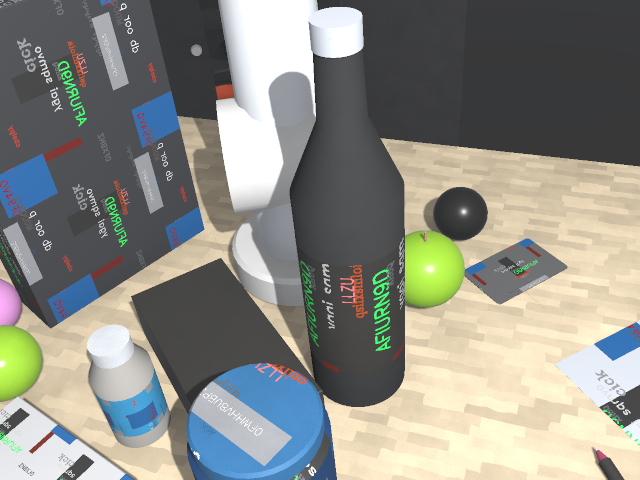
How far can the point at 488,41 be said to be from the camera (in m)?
2.53

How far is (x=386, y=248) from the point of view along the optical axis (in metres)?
0.45

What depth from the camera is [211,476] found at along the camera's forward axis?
0.36 meters

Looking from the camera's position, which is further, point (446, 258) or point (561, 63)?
point (561, 63)

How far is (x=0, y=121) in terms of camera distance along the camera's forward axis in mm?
521

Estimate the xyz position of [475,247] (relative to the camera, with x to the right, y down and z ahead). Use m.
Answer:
(0.154, 0.007, 0.675)

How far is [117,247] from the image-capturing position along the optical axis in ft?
2.14

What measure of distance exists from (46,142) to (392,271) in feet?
1.00

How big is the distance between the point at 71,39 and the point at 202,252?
24.9 cm

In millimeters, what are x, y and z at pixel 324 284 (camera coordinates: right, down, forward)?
(3, 30, 462)

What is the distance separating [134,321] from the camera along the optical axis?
2.078 feet

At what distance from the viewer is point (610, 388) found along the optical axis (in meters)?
0.53

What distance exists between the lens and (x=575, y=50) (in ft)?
7.92

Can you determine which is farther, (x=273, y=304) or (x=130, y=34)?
(x=273, y=304)

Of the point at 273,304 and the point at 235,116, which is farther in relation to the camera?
the point at 273,304

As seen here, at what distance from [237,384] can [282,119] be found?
232 millimetres

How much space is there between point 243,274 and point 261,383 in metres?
0.25
